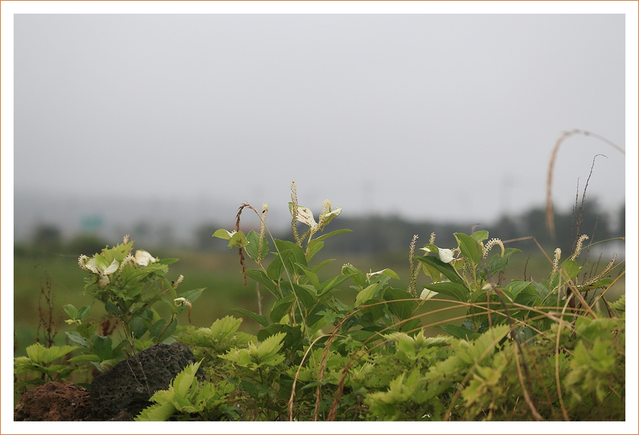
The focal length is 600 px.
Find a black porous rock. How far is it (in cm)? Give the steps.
Pixel: (137, 380)
Edge pixels: (92, 408), (189, 349)
Size in the image = √((189 - 92)² + (408 - 349)²) = 114 px
Physical size ≈ 27.7 cm
Distance from the camera = focal length · physical size / size in the image = 600 · 27.7 / 114 = 145.8 cm
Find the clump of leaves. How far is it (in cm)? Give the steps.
Pixel: (190, 400)
Edge pixels: (136, 416), (232, 389)
Size in the image = √((232 - 136)² + (416 - 389)²) = 100 px
Physical size ≈ 21.2 cm
Distance from the camera = focal length · physical size / size in the image = 600 · 21.2 / 100 = 127.2 cm
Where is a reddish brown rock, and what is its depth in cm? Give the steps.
Pixel: (54, 404)
Edge pixels: (15, 408), (90, 401)
Size in the image = √((90 - 15)² + (408 - 401)²) = 75 px
Physical size ≈ 19.0 cm
Distance from the camera = focal length · physical size / size in the image = 600 · 19.0 / 75 = 152.0 cm
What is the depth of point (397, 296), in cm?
148.2
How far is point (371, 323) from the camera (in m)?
1.489
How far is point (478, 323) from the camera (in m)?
1.454
